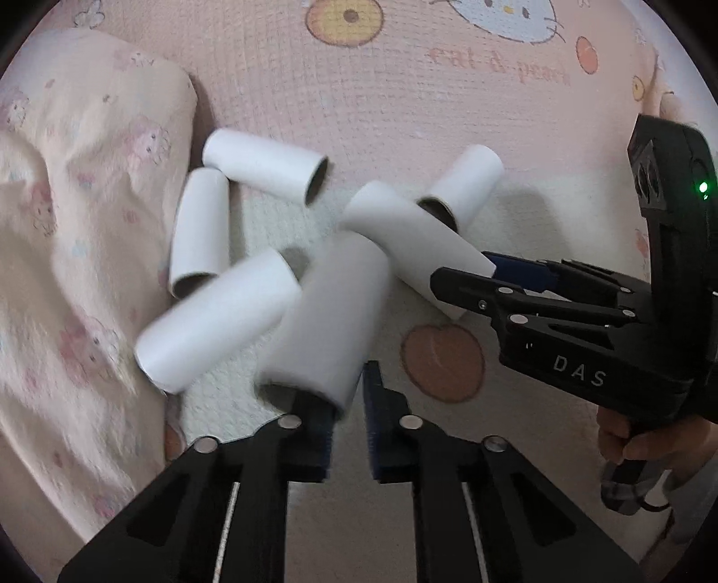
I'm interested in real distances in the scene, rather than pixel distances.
### I want to know how far the spot at pixel (353, 107) is from the spot at pixel (314, 154).
approximately 6.6 cm

### Of the spot at pixel (357, 479) and the spot at pixel (445, 385), which lies nearer to the camera?
the spot at pixel (357, 479)

### How far is the spot at pixel (153, 424) located from the spot at pixel (357, 479)?
approximately 12.7 cm

### Could you work out the distance between the spot at pixel (445, 385) and the spot at pixel (435, 370)?
approximately 1.2 cm

### Where along the depth axis is the spot at pixel (153, 424), counting from the camera?
approximately 11.9 cm

### How far is the spot at pixel (314, 154) from me, looking through this camera?
approximately 19.2 cm

